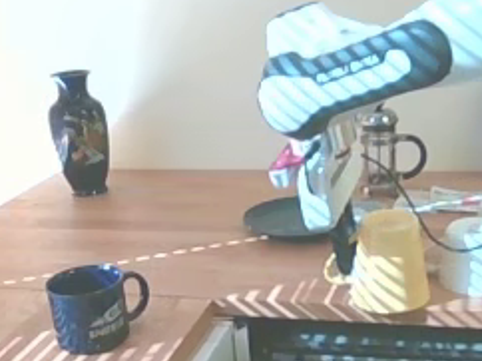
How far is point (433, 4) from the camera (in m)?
0.72
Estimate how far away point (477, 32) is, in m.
0.69
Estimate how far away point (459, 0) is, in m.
0.70
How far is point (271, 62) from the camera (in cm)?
85.4
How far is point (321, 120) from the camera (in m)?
0.84
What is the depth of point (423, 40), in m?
0.71
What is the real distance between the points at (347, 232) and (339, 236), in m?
0.01
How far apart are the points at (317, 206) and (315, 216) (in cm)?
1.3
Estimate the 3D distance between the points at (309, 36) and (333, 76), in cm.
16.4
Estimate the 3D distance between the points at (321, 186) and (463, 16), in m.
0.30
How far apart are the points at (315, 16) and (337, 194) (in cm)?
21.8
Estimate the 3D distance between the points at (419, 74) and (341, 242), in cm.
37.4
